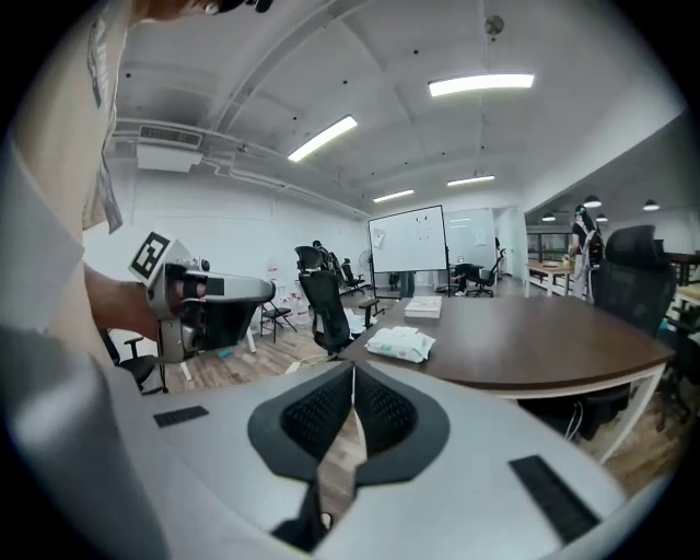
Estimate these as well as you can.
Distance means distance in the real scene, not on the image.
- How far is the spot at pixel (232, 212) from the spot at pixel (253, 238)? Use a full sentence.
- The distance separating the spot at pixel (232, 212) and the spot at pixel (253, 238) is roughly 2.1 ft.
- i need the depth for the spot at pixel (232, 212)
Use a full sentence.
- The range from the camera to the spot at pixel (232, 212) is 8.3 ft.
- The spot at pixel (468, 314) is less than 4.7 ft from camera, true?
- Yes
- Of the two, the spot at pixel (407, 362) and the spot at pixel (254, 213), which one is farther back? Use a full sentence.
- Between the spot at pixel (407, 362) and the spot at pixel (254, 213), the one lying at greater depth is the spot at pixel (254, 213).
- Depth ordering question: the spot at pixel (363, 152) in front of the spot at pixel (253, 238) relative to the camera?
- No
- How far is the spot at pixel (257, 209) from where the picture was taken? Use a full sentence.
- In this image, the depth of the spot at pixel (257, 209) is roughly 9.7 ft.
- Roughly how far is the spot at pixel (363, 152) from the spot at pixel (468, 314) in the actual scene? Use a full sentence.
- Going straight from the spot at pixel (363, 152) to the spot at pixel (468, 314) covers 14.4 ft.
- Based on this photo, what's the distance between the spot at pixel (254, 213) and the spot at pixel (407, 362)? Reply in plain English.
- Straight-line distance, the spot at pixel (254, 213) to the spot at pixel (407, 362): 12.0 ft.
